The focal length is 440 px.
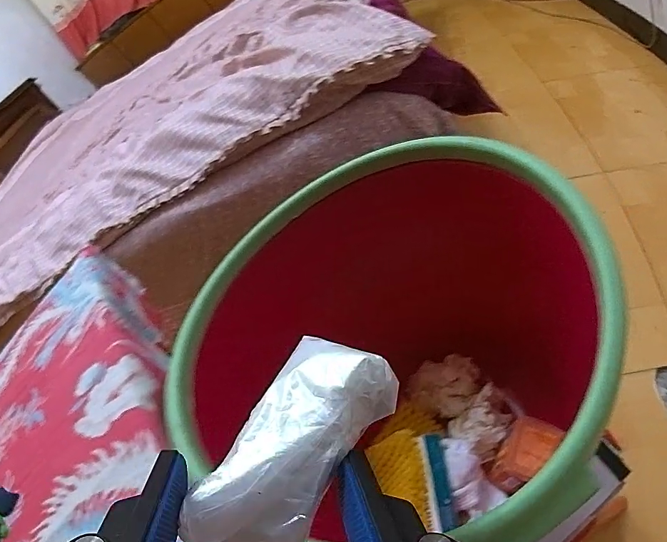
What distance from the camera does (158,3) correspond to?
8.036 ft

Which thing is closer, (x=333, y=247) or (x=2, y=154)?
(x=333, y=247)

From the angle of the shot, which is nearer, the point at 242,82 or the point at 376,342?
the point at 376,342

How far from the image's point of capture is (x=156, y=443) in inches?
7.55

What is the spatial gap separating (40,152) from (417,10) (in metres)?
2.106

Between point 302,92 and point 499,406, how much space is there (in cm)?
43.4

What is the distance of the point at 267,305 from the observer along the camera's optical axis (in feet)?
0.995

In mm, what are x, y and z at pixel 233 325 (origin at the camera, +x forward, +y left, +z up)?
(283, 65, -35)

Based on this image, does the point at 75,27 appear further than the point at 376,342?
Yes

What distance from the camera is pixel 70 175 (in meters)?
1.178

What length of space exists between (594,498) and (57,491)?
1.346 ft

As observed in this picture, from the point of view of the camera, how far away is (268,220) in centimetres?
29.7

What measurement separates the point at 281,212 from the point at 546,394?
25.6cm

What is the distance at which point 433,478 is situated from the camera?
298 millimetres

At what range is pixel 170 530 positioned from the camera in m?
0.085

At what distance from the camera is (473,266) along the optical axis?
0.309 m

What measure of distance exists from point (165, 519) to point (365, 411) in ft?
0.195

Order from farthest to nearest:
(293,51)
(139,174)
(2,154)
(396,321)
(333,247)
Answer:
1. (2,154)
2. (139,174)
3. (293,51)
4. (396,321)
5. (333,247)

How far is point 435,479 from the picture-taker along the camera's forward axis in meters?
0.298

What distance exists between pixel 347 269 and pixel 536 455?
207 millimetres

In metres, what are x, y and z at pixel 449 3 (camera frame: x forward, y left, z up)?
(2.007, -0.668, 1.451)

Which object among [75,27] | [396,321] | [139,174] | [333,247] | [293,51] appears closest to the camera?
[333,247]

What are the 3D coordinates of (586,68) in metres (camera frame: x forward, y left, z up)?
(1.179, -0.850, 0.702)
